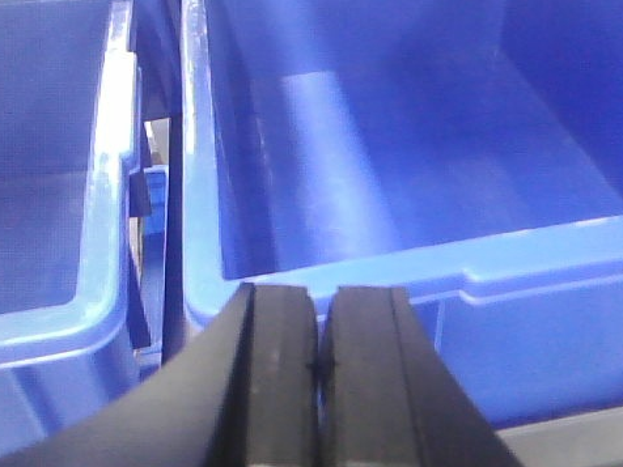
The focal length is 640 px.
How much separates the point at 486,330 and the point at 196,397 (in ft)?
0.823

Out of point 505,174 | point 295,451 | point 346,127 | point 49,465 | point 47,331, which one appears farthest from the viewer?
point 346,127

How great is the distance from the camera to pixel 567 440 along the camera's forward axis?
396 millimetres

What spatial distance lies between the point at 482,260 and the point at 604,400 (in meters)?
0.178

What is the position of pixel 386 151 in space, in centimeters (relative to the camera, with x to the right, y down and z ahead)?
(7.2, -7.8, 60.7)

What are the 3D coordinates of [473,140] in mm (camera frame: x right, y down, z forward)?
(154, -88, 610)

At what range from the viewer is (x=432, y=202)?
0.551m

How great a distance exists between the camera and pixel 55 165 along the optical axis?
600 mm

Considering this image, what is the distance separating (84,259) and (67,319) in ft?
0.107

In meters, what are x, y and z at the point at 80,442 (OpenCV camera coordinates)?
(-0.024, 0.022, 0.070)

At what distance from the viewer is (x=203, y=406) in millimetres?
80

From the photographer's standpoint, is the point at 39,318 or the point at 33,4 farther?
the point at 33,4

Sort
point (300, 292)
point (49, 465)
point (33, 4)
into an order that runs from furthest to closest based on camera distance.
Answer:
point (33, 4)
point (300, 292)
point (49, 465)

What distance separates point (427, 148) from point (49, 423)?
16.20 inches

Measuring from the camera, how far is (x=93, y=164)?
0.347m

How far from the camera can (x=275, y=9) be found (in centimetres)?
66.5

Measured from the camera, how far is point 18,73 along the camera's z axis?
0.542 metres

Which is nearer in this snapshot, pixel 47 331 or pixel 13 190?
pixel 47 331

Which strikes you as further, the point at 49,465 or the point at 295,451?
the point at 295,451

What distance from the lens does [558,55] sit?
1.967ft

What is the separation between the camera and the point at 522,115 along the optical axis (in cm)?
63.2

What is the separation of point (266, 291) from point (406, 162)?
48.6 cm

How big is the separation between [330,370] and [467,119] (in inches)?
22.65
